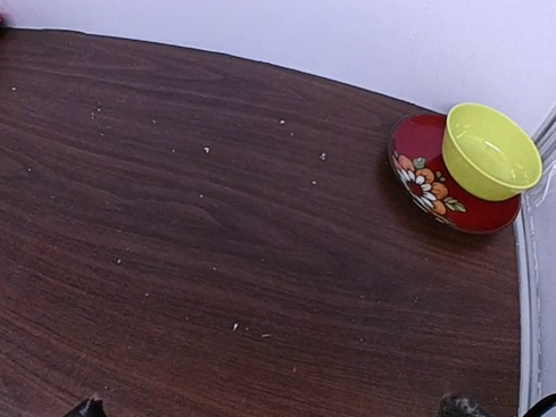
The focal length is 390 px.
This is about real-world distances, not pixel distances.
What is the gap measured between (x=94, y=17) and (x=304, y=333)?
1.572 ft

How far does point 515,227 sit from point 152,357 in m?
0.372

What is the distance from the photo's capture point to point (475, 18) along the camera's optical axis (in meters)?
0.332

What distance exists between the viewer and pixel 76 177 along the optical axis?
0.327 metres

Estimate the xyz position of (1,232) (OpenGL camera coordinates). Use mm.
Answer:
(-248, -20, -285)

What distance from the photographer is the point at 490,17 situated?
32.4cm

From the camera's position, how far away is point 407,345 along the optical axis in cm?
27.7

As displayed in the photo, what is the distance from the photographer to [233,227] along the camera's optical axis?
0.318 meters

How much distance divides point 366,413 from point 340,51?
369 millimetres

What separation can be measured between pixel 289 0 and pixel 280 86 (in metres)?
0.100

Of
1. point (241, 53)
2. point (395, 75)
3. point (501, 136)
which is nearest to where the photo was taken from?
point (501, 136)

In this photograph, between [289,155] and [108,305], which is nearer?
[108,305]

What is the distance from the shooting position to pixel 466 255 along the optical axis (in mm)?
330

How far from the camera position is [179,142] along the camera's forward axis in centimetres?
36.4

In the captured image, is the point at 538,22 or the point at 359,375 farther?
the point at 538,22

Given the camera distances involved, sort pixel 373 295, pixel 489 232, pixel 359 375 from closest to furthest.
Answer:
1. pixel 359 375
2. pixel 373 295
3. pixel 489 232

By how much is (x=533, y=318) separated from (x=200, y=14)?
511 millimetres

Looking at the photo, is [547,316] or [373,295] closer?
[373,295]

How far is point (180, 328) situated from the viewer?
26.6 cm

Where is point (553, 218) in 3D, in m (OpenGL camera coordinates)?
(0.323, -0.010, -0.374)

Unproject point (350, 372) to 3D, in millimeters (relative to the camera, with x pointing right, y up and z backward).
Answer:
(54, -119, -262)

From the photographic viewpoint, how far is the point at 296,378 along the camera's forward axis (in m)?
0.255

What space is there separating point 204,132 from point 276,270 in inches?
6.39
